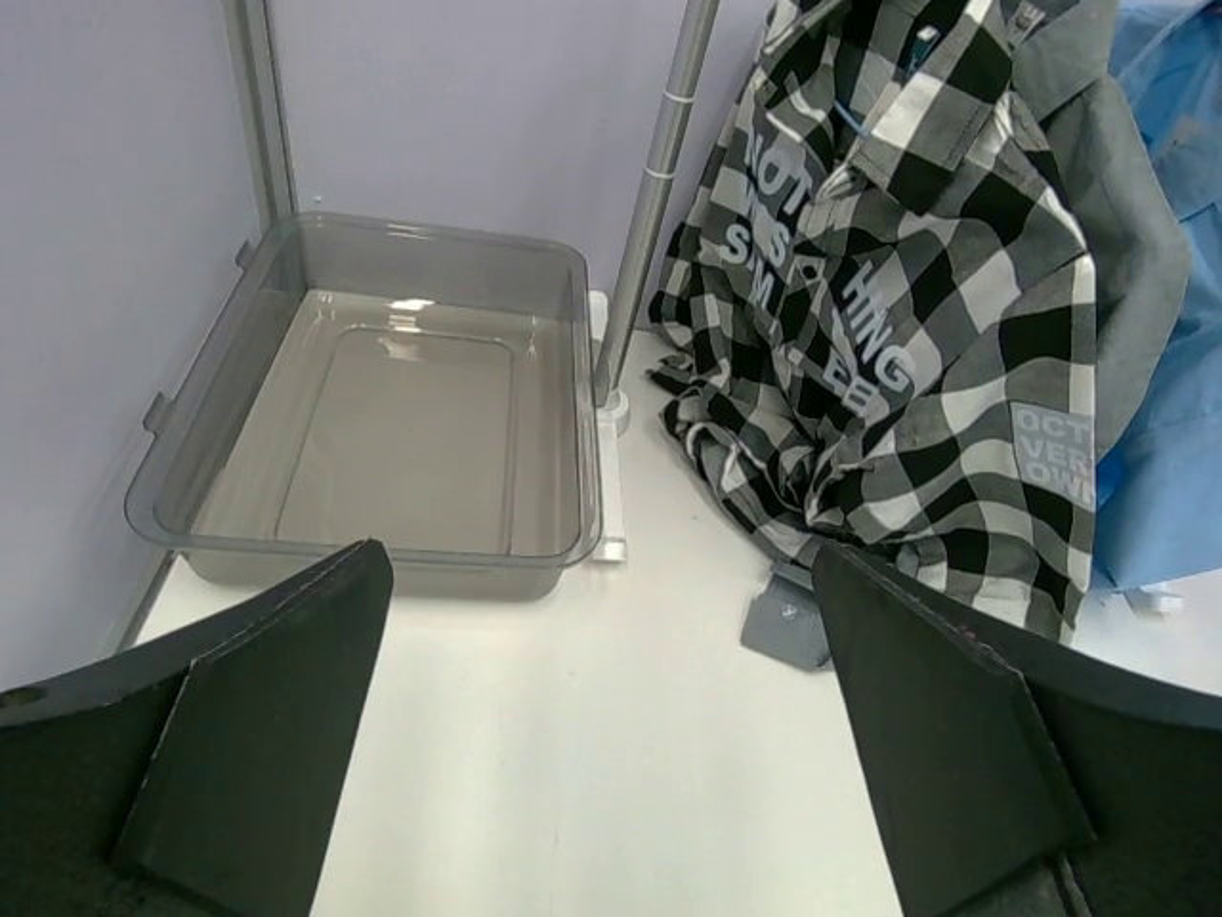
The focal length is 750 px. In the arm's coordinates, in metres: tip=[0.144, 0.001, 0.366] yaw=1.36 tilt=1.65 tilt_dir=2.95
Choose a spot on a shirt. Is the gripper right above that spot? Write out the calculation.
Shirt: at (875, 297)
Where the gripper would land: below the image
Error right in the image ~ 0.209 m
Error up in the image ~ 0.367 m
Image right, in the arm's axes = (cos(yaw), sin(yaw)) = (cos(1.36), sin(1.36)) = (0.209, 0.978)
Image up, in the arm's axes = (-sin(yaw), cos(yaw)) = (-0.978, 0.209)
Move = error right * image right + error up * image up = 0.209 * (0.209, 0.978) + 0.367 * (-0.978, 0.209) = (-0.315, 0.281) m
Target = tip + move = (0.144, 0.001) + (-0.315, 0.281) = (-0.171, 0.282) m
Length of the move = sqrt((-0.315)**2 + 0.281**2) = 0.422 m
Lined up (within 0.02 m)? 0.422 >= 0.02, so no
